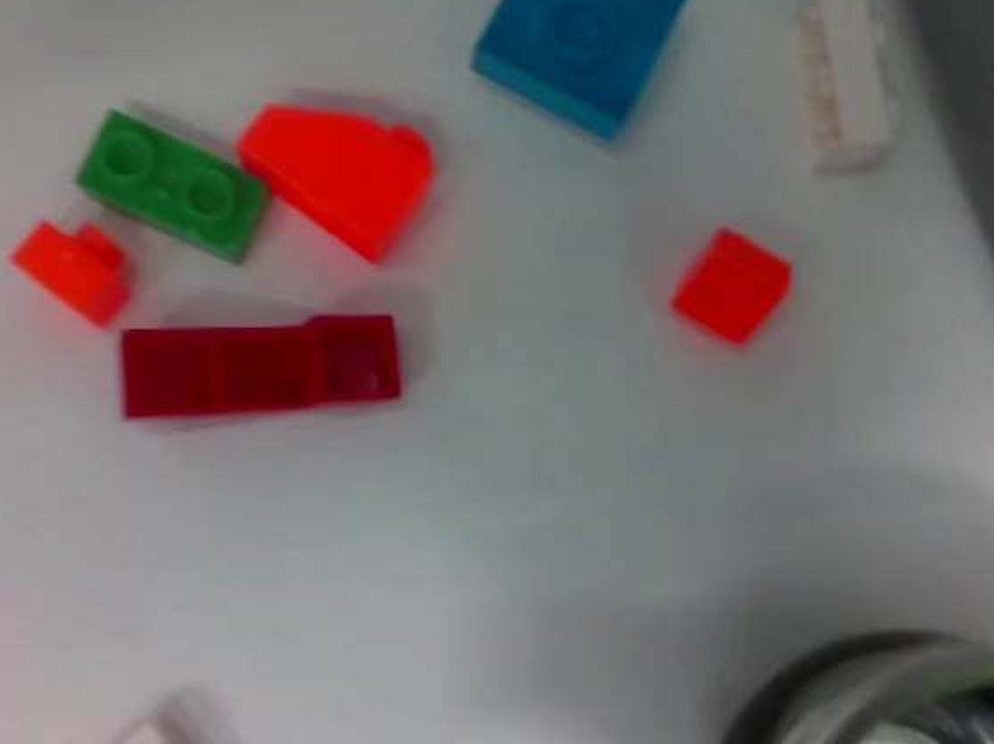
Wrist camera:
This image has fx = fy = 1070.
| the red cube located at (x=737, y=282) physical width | 1.6 cm. |
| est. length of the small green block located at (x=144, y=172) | 3.2 cm. |
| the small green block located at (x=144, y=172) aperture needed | 1.6 cm. |
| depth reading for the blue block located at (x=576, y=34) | 20.7 cm. |
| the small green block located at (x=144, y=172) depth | 19.6 cm. |
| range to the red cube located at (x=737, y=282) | 20.1 cm. |
